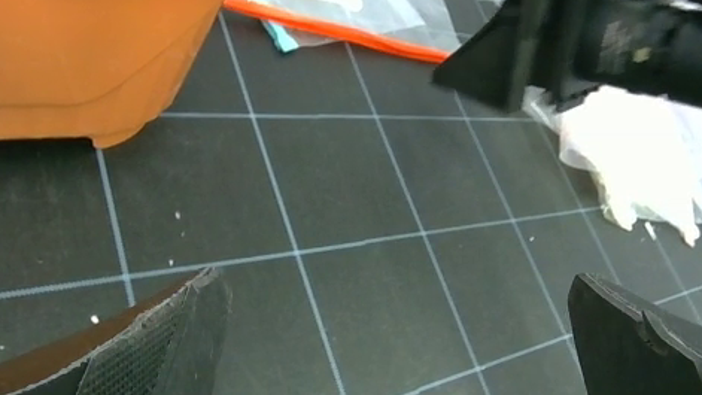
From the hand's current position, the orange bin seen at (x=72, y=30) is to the left.
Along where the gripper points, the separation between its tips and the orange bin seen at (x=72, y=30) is 5.0 in.
